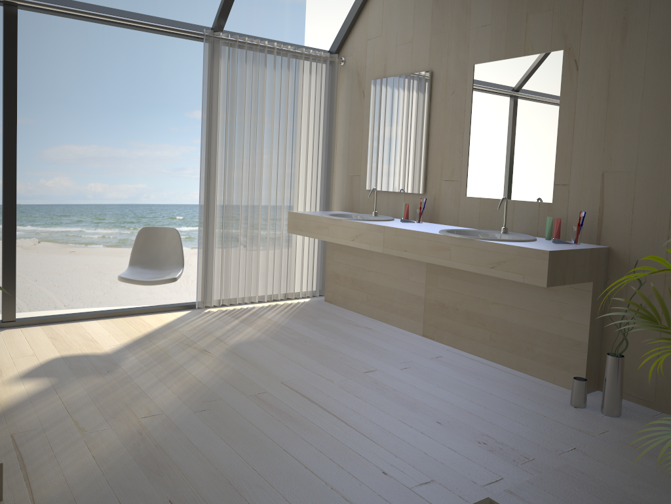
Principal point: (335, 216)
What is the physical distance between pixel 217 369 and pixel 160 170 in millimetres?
11691

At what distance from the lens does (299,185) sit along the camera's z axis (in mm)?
4799

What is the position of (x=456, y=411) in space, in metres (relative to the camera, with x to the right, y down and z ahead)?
(0.57, 0.92, 2.74)

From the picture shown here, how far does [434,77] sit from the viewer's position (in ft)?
13.4

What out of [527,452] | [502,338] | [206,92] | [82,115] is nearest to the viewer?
[527,452]

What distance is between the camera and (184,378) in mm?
2998

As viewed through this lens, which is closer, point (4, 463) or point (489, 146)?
point (4, 463)

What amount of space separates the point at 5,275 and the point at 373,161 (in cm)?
270

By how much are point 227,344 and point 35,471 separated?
5.38 feet

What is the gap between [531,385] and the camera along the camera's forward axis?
10.3 ft

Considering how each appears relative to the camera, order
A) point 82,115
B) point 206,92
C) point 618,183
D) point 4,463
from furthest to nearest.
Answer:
point 82,115 → point 206,92 → point 618,183 → point 4,463

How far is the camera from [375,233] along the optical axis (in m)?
3.79

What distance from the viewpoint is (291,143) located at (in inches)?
187

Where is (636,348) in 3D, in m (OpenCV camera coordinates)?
(1.53, 0.67, 2.94)

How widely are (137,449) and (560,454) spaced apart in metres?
1.68

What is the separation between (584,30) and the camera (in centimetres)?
316

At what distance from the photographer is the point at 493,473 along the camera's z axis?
2173 millimetres

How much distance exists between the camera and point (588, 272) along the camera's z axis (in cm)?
295

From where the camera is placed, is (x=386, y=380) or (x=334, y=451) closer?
(x=334, y=451)

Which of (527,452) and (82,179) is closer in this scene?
(527,452)

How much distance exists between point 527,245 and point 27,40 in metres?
13.0

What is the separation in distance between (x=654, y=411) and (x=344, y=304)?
243 cm

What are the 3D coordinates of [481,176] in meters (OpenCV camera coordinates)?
(0.95, -0.26, 3.75)
